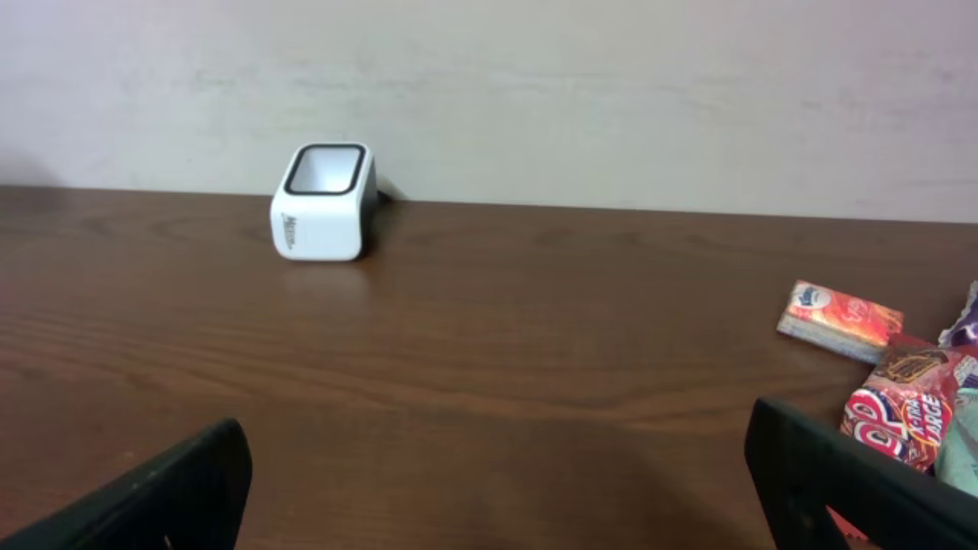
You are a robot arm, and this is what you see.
side offset the orange snack bar = 26 cm to the right.
fingertips to the orange snack bar along approach axis = 25 cm.
